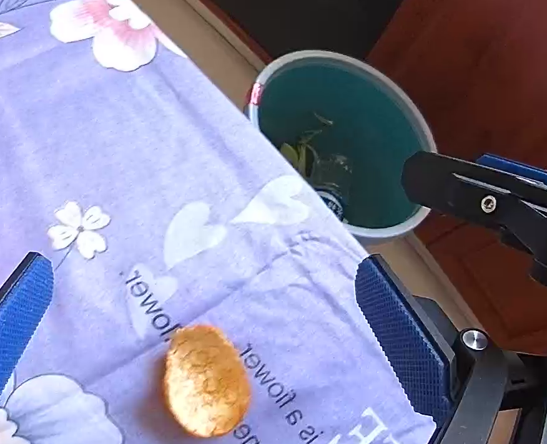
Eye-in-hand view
(1) Where in the image do you see the lilac flowered tablecloth, and how far from the camera (in cm)? If it isn't there, say 'n/a'.
Solution: (62, 123), 23.9 centimeters
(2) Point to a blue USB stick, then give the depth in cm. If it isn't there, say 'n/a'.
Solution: n/a
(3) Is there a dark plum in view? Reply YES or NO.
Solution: NO
(4) Looking at this photo, is the surface at (142, 55) or the surface at (38, 226) farther from where the picture was taken? Answer in a sentence.
Solution: The surface at (142, 55) sits farther back.
(5) If I'm looking through this camera, how far away is the surface at (7, 196)? Answer in a sentence.
Solution: The depth is 20.7 centimeters.
